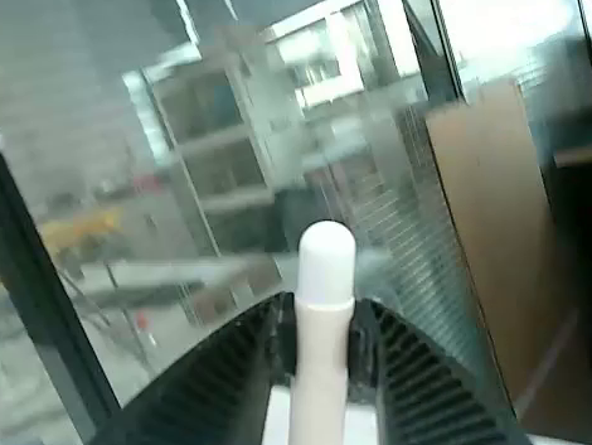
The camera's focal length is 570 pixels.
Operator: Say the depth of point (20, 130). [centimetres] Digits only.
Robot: 70.6
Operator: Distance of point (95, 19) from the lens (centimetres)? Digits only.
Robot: 78.1
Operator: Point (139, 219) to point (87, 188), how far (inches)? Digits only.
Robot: 3.1
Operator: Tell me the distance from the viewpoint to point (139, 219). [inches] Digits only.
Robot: 31.5
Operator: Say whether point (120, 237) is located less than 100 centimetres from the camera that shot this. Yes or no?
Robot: Yes
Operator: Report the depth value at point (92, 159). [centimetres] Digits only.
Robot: 76.0
